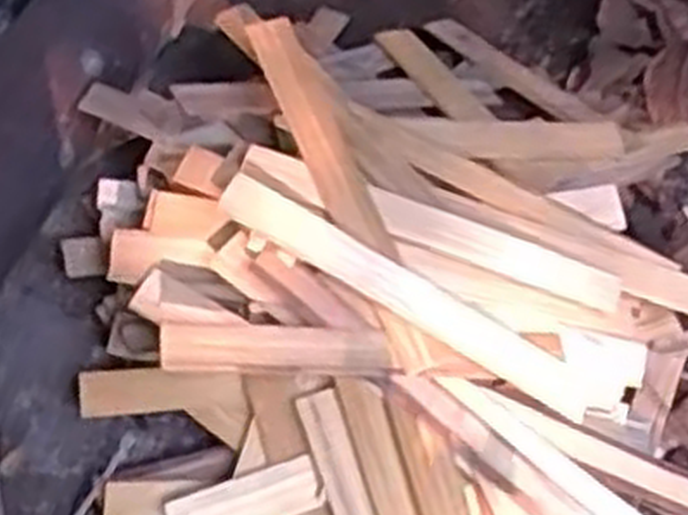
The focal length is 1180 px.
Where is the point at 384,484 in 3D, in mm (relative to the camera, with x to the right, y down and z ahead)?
(21, 120, 616)

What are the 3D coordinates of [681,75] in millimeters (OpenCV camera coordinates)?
(265, -143, 923)

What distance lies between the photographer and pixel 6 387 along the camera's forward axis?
0.72 metres

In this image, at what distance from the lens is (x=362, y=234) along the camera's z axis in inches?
25.72

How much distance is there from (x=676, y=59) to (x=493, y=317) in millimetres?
384

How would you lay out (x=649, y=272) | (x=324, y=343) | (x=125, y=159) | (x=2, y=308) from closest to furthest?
(x=324, y=343) < (x=649, y=272) < (x=2, y=308) < (x=125, y=159)

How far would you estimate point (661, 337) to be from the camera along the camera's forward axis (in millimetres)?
718

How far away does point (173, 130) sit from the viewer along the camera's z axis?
72.4 cm

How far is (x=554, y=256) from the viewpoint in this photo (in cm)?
67.9

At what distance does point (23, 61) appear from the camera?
75.6 cm

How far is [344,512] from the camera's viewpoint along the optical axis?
0.62 m

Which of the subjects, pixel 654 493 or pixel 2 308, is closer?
pixel 654 493

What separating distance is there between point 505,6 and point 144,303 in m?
0.54

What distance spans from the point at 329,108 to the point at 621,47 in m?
0.33

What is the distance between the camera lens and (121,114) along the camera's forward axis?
72.7 cm

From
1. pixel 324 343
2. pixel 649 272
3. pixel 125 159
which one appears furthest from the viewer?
pixel 125 159

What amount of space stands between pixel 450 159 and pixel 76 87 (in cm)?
24.3

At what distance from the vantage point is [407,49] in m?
0.84

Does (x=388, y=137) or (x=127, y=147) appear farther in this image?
(x=127, y=147)

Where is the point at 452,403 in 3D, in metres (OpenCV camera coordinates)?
(0.058, 0.078, 0.630)

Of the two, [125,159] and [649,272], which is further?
[125,159]

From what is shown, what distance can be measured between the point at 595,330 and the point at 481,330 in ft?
0.23

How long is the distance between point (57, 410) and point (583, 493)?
0.31 metres
